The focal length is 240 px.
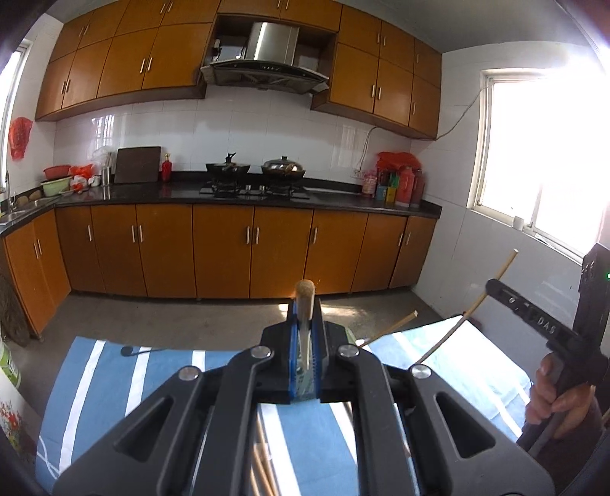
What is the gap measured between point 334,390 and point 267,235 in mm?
1437

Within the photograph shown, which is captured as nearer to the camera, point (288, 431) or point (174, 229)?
point (288, 431)

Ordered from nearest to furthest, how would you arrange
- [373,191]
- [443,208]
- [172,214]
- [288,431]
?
[288,431] → [172,214] → [443,208] → [373,191]

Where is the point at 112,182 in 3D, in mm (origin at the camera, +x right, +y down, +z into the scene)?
(-1605, -557, 1412)

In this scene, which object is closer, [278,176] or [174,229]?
[174,229]

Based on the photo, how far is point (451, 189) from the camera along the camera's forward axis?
5.485 feet

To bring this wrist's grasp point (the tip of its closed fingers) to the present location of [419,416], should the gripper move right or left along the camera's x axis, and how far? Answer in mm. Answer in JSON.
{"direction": "right", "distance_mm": 35}

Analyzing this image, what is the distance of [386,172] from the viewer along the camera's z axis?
201.3 cm

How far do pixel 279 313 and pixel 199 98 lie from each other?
5.834 ft

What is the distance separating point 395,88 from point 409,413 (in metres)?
2.097

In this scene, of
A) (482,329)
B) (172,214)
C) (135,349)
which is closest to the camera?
(135,349)

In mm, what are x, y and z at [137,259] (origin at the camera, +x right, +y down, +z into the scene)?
(-1096, 69, 1263)

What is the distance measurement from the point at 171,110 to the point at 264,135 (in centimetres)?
83.0

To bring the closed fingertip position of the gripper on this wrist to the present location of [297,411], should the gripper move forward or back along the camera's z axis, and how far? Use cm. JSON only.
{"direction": "forward", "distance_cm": 23.1}

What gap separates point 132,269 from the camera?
1.273 metres

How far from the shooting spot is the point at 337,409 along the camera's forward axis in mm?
374

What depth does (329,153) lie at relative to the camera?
6.359ft

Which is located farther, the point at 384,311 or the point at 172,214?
the point at 384,311

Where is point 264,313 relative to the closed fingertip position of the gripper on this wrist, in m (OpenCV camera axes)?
(-0.281, 0.413, 1.458)

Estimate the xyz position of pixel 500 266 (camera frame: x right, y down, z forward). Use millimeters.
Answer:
(1405, 127, 1233)

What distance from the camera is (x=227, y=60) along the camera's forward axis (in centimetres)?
103.7

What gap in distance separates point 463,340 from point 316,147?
1797mm

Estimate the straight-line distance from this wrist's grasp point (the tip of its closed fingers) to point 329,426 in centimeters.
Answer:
35.7

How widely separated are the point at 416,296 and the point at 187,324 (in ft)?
6.466

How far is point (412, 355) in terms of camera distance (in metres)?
0.534

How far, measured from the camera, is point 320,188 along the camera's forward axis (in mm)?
2043

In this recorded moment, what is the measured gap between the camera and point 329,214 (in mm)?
1541
